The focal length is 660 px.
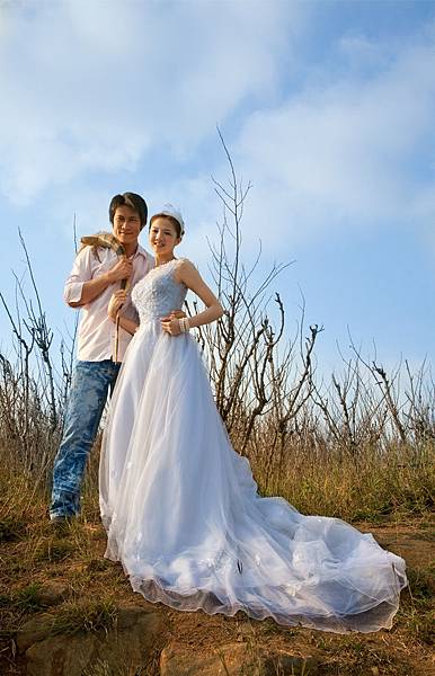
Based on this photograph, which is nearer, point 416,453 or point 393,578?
point 393,578

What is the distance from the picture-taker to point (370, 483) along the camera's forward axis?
5496 millimetres

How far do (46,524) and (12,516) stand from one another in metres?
0.44

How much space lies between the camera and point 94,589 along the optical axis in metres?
3.53

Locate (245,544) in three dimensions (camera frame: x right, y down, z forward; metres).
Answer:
(0.15, 1.10, 3.51)

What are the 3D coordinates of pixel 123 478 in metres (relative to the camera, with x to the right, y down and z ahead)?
(-0.54, 0.81, 3.82)

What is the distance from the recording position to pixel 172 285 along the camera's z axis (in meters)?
4.14

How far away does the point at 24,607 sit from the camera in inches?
136

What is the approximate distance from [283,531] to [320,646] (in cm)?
87

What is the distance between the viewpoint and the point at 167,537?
11.5 ft

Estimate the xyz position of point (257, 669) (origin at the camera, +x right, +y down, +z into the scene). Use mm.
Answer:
(165, 1371, 2723)

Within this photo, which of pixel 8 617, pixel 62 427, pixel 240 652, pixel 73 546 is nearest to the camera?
pixel 240 652

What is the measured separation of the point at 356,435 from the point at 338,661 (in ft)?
13.2

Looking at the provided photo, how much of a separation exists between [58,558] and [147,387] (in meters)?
1.18

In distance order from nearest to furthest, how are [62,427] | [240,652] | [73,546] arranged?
[240,652]
[73,546]
[62,427]

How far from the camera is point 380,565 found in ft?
11.1

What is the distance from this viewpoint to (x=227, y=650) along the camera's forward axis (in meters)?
2.91

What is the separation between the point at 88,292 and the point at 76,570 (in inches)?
67.2

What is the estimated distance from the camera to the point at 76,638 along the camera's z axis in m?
3.22

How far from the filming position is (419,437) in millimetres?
6367

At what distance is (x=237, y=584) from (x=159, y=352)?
4.81 ft

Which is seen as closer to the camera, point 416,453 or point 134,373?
point 134,373
